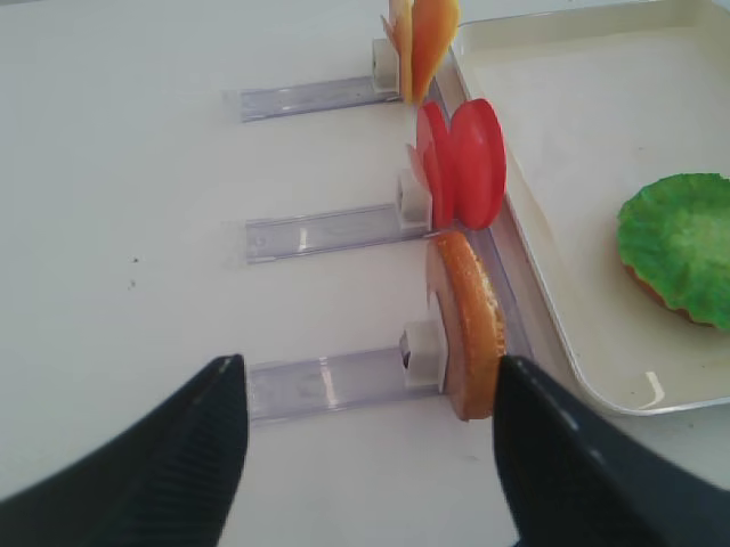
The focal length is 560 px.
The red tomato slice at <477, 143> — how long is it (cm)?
~8 centimeters.

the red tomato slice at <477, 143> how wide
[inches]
~1 inch.

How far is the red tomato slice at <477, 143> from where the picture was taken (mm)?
~332 millimeters.

